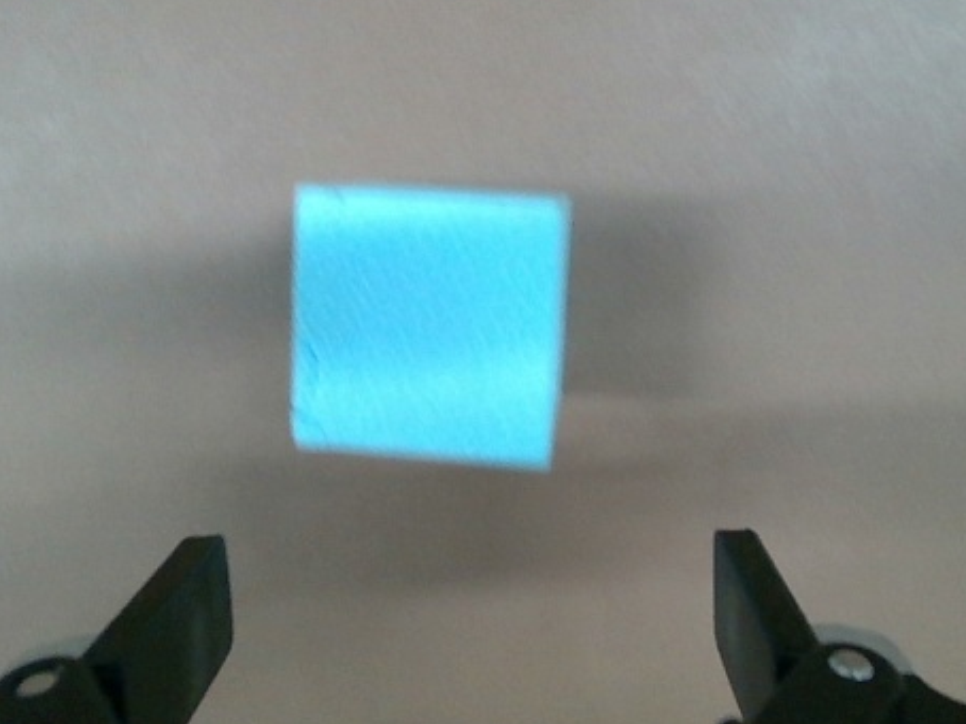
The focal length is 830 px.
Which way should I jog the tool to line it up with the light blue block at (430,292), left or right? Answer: Left.
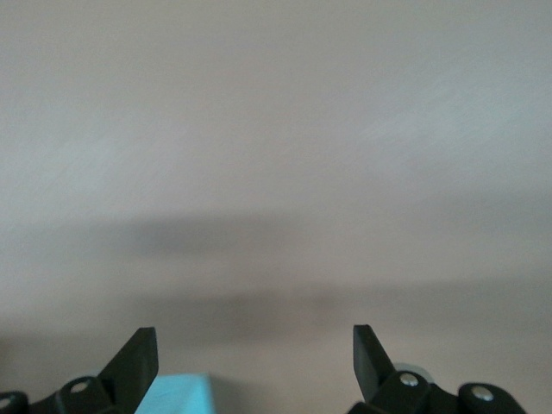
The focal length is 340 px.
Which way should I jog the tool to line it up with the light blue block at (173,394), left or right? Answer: Left.
